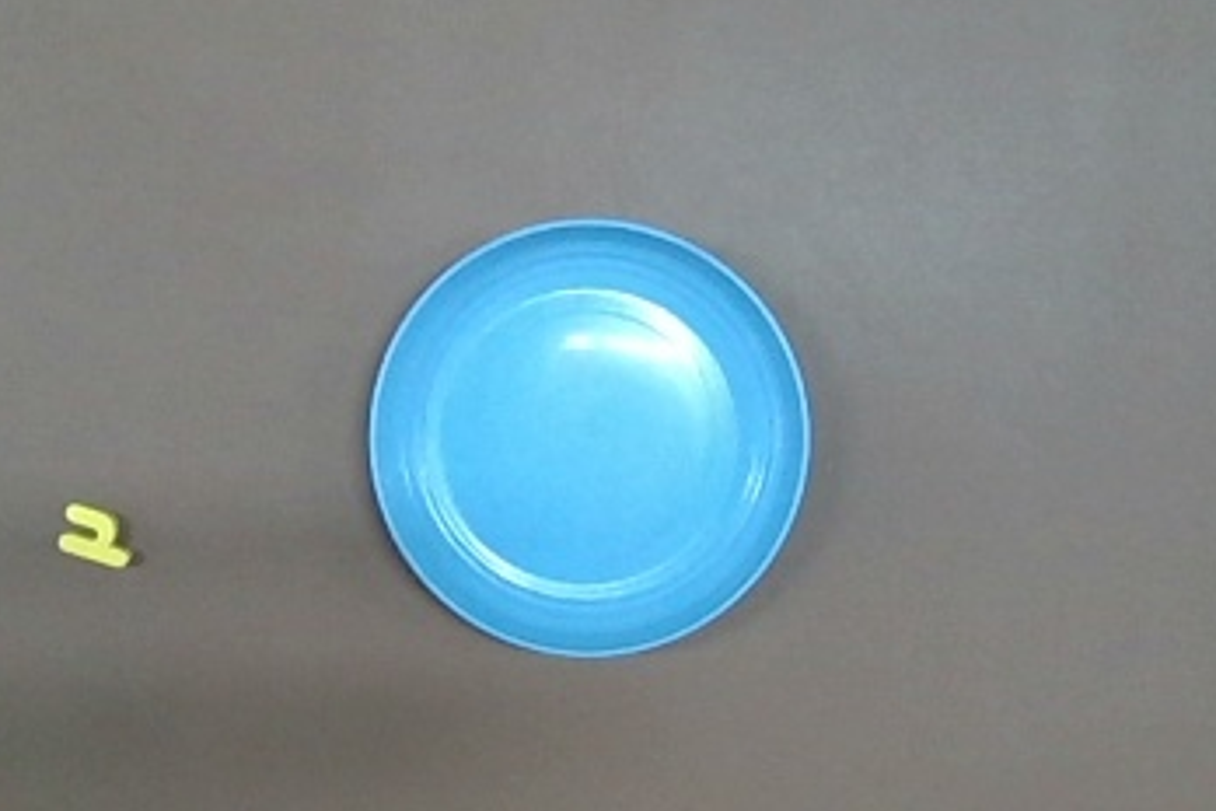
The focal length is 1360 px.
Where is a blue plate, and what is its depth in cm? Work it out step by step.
Position in the image: (592, 438)
Edge pixels: (372, 438), (808, 438)
Size in pixels = 808 − 372 = 436 px
Physical size ≈ 19.8 cm
Distance = focal length × physical size / size in pixels = 1360 × 19.8 / 436 = 61.8 cm
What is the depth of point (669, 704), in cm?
64.7
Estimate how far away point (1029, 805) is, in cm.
65.2
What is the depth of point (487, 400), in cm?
62.7
